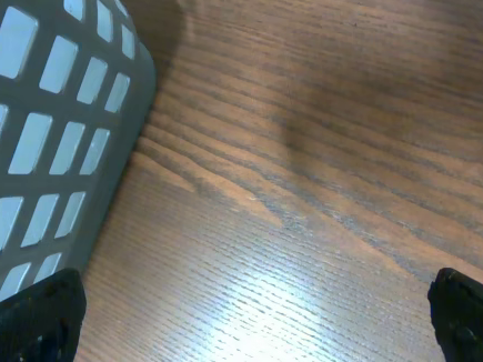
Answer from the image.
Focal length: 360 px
With the gripper as reference, the grey basket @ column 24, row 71 sits to the left.
Counting only the direction the gripper points, the grey basket is ahead of the jaw tips by 5.9 cm.
